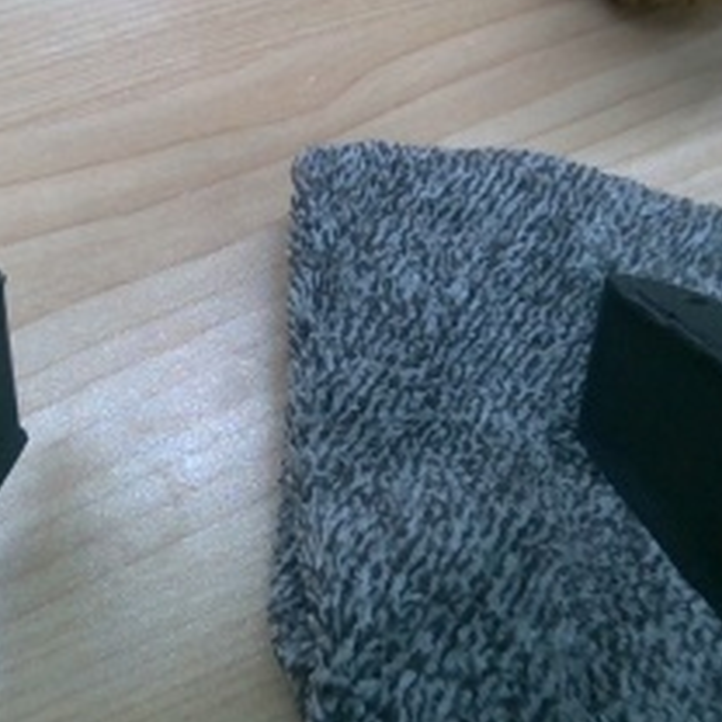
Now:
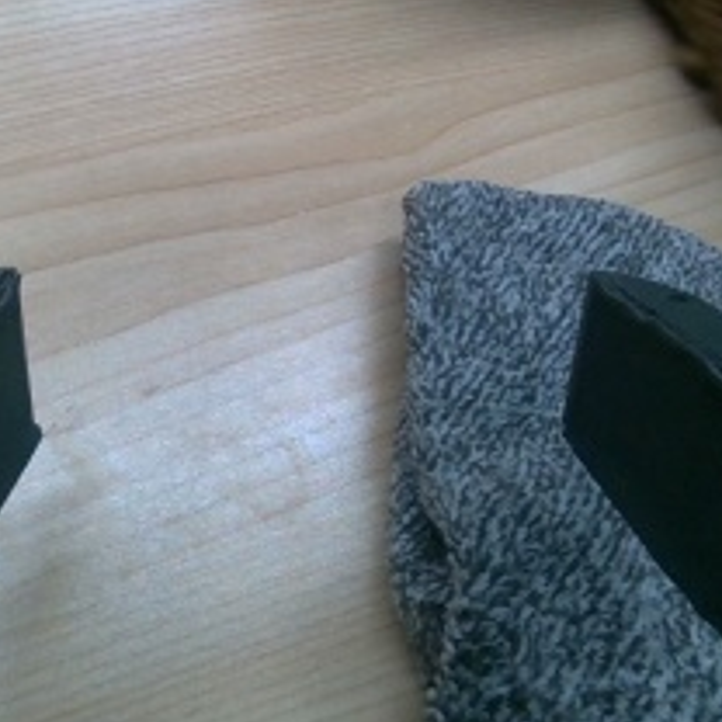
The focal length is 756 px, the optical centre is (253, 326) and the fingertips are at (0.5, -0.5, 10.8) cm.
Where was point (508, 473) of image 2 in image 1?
[398, 500]
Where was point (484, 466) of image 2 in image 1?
[369, 493]
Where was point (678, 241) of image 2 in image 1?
[616, 192]
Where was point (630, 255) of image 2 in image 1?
[555, 215]
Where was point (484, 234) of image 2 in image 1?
[377, 205]
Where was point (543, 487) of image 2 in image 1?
[433, 518]
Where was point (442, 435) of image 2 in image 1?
[320, 458]
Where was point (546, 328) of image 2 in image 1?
[452, 313]
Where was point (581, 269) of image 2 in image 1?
[495, 238]
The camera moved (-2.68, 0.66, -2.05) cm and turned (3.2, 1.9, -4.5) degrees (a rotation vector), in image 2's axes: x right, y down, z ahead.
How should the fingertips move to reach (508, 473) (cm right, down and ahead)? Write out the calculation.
In image 1: (398, 500)
Lens distortion: small
Without the rotation = (398, 500) rotated by (-3.2, -1.9, 4.5) degrees = (358, 554)
Shift in x = 358 - 508 = -150 px
Pixels from centre = 358 - 253 = 105 px
Depth = (focal length * move right - pixels from centre * move ahead) / shift = (756 * (-2.68) - 105 * (-2.05)) / (-150) = (-2026.08 - (-215.25)) / (-150) = -1810.83 / (-150) = 12.1 cm
Right of the camera = (x - centre x) * depth / focal length = (508 - 253) * 12.1 / 756 = 4.1 cm
Down from the camera = (y - centre y) * depth / focal length = (473 - 326) * 12.1 / 756 = 2.4 cm
From the fingertips = (right, down, depth) - fingertips = (4.1, 2.4, 12.1) - (0.5, -0.5, 10.8) = (3.6, 2.9, 1.3) cm
Would the fingertips close on that exact spot? no
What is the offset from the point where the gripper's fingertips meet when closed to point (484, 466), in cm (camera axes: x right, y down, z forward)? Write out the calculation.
In image 1: (369, 493)
Lens distortion: small
Without the rotation = (369, 493) rotated by (-3.2, -1.9, 4.5) degrees = (330, 545)
Shift in x = 330 - 484 = -154 px
Pixels from centre = 330 - 253 = 77 px
Depth = (focal length * move right - pixels from centre * move ahead) / shift = (756 * (-2.68) - 77 * (-2.05)) / (-154) = (-2026.08 - (-157.85)) / (-154) = -1868.23 / (-154) = 12.1 cm
Right of the camera = (x - centre x) * depth / focal length = (484 - 253) * 12.1 / 756 = 3.7 cm
Down from the camera = (y - centre y) * depth / focal length = (466 - 326) * 12.1 / 756 = 2.2 cm
From the fingertips = (right, down, depth) - fingertips = (3.7, 2.2, 12.1) - (0.5, -0.5, 10.8) = (3.2, 2.7, 1.3) cm
Would the fingertips close on that exact spot? no
